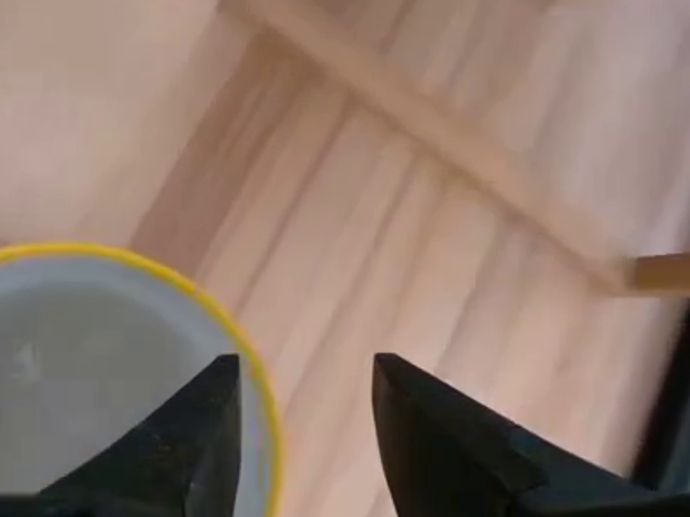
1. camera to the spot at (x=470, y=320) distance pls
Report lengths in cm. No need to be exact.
27 centimetres.
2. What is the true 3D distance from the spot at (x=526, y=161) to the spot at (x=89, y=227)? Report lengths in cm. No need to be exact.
21 centimetres.
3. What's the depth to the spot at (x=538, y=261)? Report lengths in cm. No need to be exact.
29 centimetres.
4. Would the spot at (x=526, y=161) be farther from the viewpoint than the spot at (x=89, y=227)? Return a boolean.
True
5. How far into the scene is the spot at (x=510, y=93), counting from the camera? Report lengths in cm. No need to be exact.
29 centimetres.
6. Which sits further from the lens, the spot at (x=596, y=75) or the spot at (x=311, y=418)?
The spot at (x=596, y=75).
